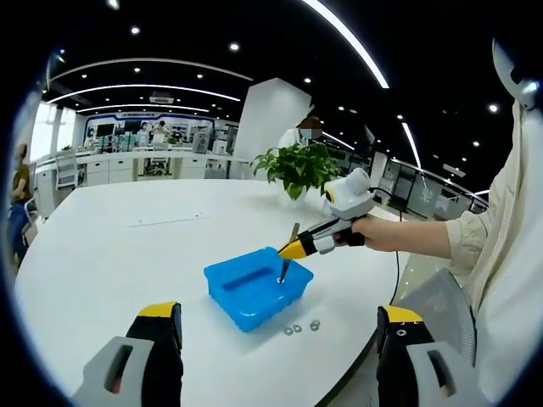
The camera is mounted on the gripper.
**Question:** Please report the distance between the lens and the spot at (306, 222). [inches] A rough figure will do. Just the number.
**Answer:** 29

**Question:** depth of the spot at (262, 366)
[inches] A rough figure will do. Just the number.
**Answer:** 7

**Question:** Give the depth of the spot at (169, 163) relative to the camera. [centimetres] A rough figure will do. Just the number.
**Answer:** 351

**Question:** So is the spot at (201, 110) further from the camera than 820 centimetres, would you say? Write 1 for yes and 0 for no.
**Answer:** 0

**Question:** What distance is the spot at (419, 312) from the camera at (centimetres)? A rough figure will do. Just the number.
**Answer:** 23

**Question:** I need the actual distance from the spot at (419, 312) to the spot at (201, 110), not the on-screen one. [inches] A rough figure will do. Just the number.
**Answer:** 238

